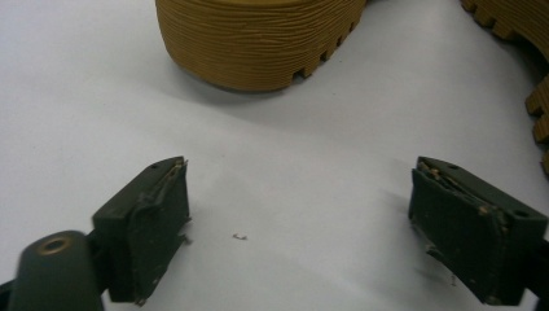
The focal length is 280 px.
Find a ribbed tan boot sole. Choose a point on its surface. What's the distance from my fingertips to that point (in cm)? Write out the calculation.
Where the fingertips would meet: at (296, 171), depth ≈ 11.2 cm
Ribbed tan boot sole: at (259, 39), depth ≈ 11.4 cm
Forward = object depth − fingertip depth = 11.4 − 11.2 = 0.2 cm
Right of the fingertips ≈ -1.5 cm
Down from the fingertips ≈ -5.4 cm
Distance = √(forward² + right² + down²) = √(0.2² + (-1.5)² + (-5.4)²) = 5.6 cm
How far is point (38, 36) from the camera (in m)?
0.168
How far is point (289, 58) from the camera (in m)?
0.125
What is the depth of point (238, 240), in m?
0.100
